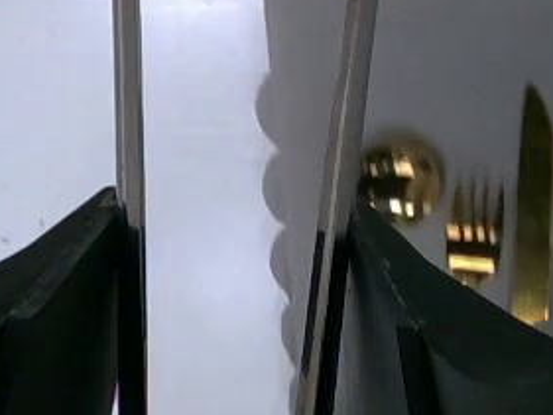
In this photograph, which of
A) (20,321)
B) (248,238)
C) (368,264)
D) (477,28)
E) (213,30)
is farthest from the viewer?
(248,238)

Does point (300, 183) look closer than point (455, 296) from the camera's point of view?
No

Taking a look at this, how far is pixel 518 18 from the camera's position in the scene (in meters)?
0.314

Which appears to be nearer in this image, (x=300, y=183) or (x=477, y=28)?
(x=477, y=28)

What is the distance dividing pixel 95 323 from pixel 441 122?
243mm

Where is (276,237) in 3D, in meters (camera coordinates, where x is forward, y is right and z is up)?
(0.374, 0.000, -0.013)

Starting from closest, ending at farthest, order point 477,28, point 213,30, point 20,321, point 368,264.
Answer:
point 20,321
point 368,264
point 477,28
point 213,30

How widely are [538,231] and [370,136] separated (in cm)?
8.3

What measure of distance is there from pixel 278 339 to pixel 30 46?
0.191 metres

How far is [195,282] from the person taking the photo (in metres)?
0.395

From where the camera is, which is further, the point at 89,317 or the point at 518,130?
the point at 518,130

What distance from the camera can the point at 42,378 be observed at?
0.313ft

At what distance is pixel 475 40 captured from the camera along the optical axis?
0.321 metres

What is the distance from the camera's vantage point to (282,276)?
37.8cm

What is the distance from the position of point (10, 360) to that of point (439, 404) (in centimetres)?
4.6

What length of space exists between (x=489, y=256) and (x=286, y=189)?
0.095 m

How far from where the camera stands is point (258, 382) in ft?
1.328

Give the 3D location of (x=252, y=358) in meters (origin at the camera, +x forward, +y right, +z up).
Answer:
(0.401, -0.012, -0.076)

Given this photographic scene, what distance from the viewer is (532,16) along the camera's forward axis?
12.31 inches

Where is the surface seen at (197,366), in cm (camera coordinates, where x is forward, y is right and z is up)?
(41.1, -4.1, -8.2)

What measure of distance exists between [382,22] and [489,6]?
4.4cm

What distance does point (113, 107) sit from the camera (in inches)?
14.85

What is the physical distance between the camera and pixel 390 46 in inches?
12.94
